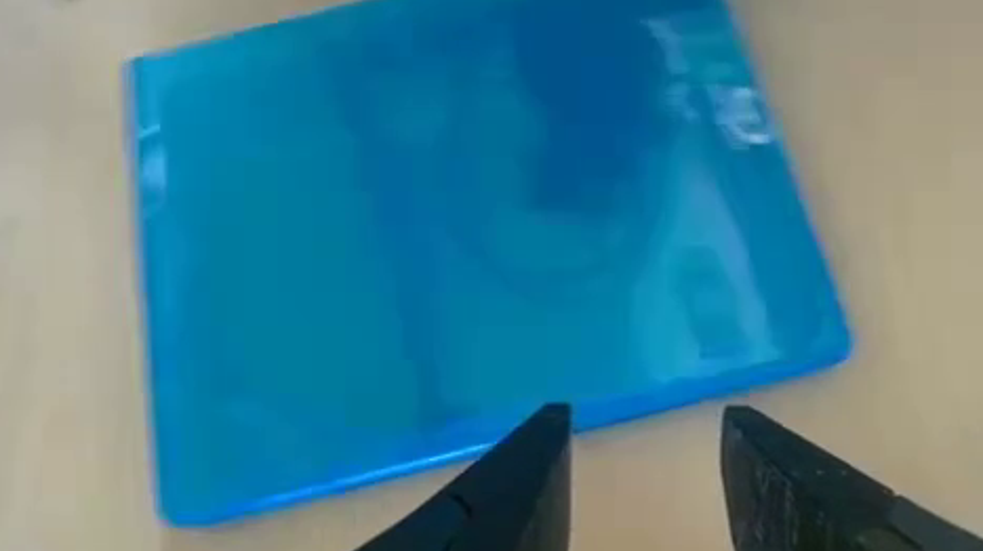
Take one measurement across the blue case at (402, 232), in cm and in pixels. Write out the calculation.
Physical span: about 16.5 cm
Opposite edges: (146, 298), (777, 138)
Apparent span = sqrt((777 - 146)^2 + (298 - 138)^2) = 651 px
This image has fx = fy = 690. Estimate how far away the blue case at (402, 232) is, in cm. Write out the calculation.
Depth = focal length * physical span / apparent span = 690 * 16.5 / 651 = 17.5 cm
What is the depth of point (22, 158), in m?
0.20
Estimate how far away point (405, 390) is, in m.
0.16
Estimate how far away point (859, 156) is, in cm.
18.1
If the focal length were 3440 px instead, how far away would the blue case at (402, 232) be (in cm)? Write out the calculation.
Depth = focal length * physical span / apparent span = 3440 * 16.5 / 651 = 87.2 cm
